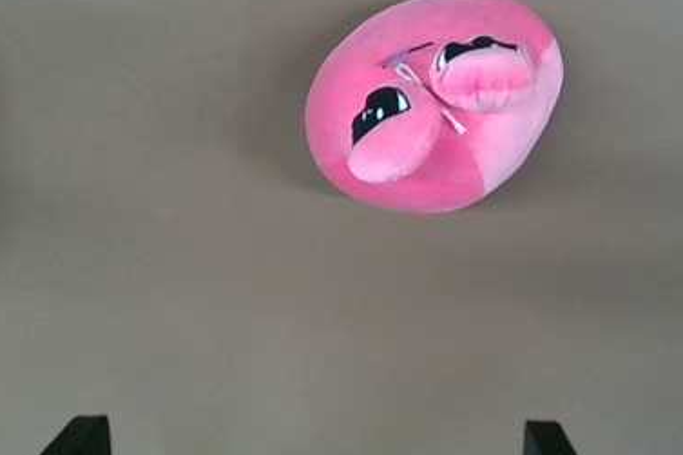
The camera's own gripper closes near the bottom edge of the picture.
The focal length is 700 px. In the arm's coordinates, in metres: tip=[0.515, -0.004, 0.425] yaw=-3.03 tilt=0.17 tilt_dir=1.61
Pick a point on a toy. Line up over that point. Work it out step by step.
Toy: pixel (430, 106)
Where the gripper would land: (353, 168)
Offset right in the picture ~ 0.042 m
Offset up in the picture ~ 0.035 m
Picture right, in the arm's axes = (cos(yaw), sin(yaw)) = (cos(-3.03), sin(-3.03)) = (-0.994, -0.111)
Picture up, in the arm's axes = (-sin(yaw), cos(yaw)) = (0.111, -0.994)
Move = offset right * picture right + offset up * picture up = 0.042 * (-0.994, -0.111) + 0.035 * (0.111, -0.994) = (-0.038, -0.039) m
Target = tip + move = (0.515, -0.004) + (-0.038, -0.039) = (0.477, -0.043) m
Distance to move = sqrt((-0.038)**2 + (-0.039)**2) = 0.054 m
Lined up already (within 0.02 m)? 0.054 >= 0.02, so no
